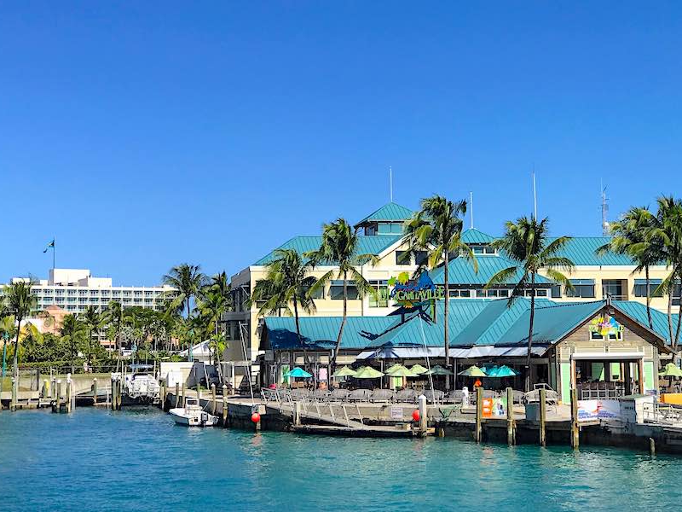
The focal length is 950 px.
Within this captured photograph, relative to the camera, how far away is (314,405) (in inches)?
2399

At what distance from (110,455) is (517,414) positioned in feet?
77.6

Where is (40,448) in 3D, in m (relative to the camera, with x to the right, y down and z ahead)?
(-18.15, 11.61, 57.23)

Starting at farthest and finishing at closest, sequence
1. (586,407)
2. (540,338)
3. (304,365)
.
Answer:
1. (304,365)
2. (540,338)
3. (586,407)

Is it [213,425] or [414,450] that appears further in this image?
[213,425]

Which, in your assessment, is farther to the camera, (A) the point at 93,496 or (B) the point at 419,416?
(B) the point at 419,416

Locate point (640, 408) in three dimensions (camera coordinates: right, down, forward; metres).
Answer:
(14.98, 7.61, 47.65)

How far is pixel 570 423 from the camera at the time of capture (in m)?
49.8

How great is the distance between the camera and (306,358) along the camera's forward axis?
7841 cm

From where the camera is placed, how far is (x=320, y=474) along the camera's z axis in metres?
44.7

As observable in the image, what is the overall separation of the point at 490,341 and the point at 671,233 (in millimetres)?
15372

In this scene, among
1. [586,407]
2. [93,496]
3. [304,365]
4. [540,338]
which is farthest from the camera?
[304,365]

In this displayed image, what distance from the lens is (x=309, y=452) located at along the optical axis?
170ft

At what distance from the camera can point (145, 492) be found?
41511 millimetres

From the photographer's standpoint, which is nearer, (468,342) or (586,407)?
(586,407)

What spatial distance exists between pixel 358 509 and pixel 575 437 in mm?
16425

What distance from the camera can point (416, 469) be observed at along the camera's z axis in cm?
4529

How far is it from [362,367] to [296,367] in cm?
1064

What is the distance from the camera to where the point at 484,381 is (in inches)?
2807

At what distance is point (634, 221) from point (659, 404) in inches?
1140

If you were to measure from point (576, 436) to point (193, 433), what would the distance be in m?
27.8

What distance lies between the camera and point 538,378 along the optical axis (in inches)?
2651

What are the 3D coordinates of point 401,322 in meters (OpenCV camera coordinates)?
(4.98, 5.40, 77.68)
